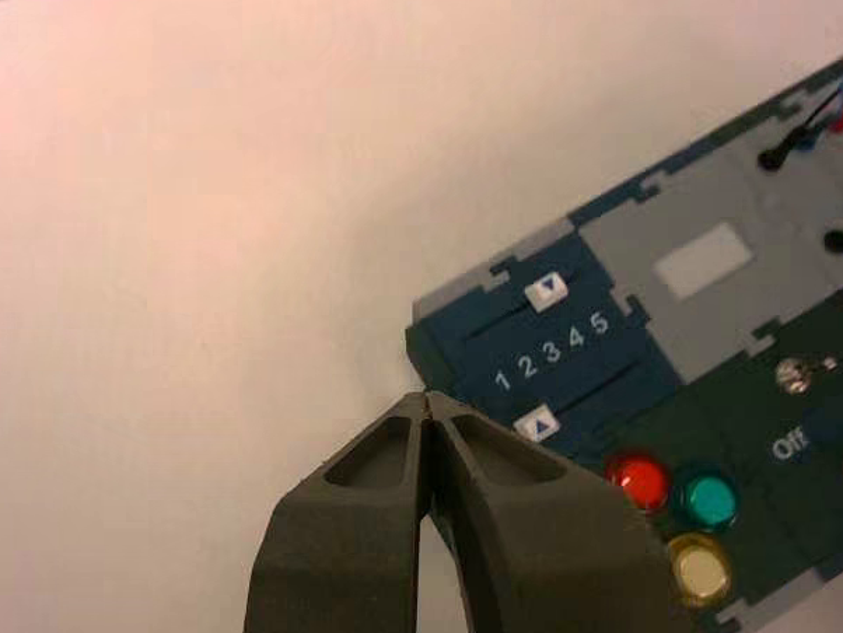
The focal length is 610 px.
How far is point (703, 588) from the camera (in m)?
0.28
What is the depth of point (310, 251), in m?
0.43
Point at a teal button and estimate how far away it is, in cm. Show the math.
Position in the image: (712, 502)
Opposite edges: (710, 476), (710, 527)
Apparent size = 527 - 476 = 51 px
Actual size ≈ 2.3 cm
Distance from the camera = focal length * actual size / apparent size = 610 * 2.3 / 51 = 27.5 cm
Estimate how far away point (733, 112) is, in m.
0.43
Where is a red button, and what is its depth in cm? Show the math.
Position in the image: (637, 474)
Opposite edges: (620, 459), (664, 500)
Apparent size = sqrt((664 - 620)^2 + (500 - 459)^2) = 60 px
Actual size ≈ 2.8 cm
Distance from the camera = focal length * actual size / apparent size = 610 * 2.8 / 60 = 28.5 cm
